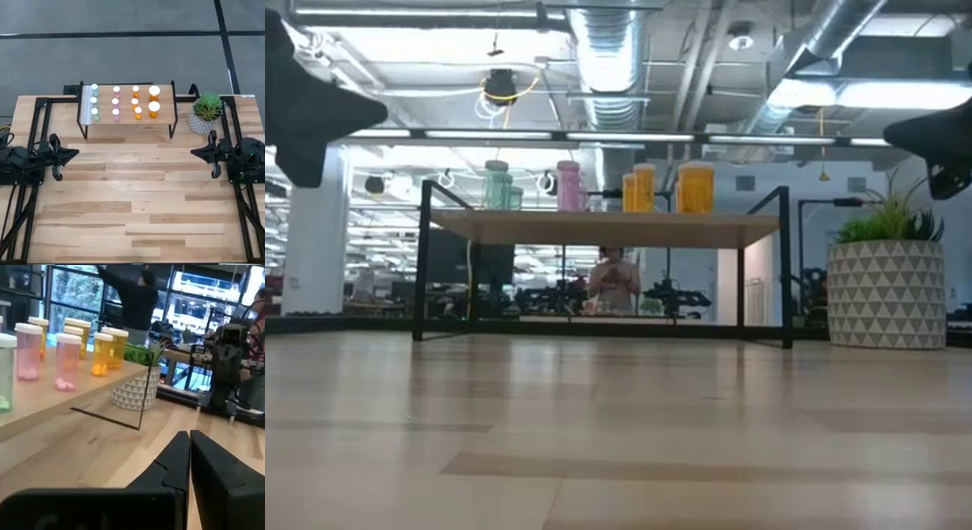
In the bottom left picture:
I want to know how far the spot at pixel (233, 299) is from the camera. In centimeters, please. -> Depth: 349.4cm.
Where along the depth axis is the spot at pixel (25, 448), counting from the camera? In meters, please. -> The depth is 0.421m.
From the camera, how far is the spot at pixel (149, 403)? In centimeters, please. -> Maybe 66.5cm.
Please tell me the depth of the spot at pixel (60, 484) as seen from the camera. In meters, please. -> I'd estimate 0.351m.
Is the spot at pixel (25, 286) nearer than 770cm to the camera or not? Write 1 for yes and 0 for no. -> 1
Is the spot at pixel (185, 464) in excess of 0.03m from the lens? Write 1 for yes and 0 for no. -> 1
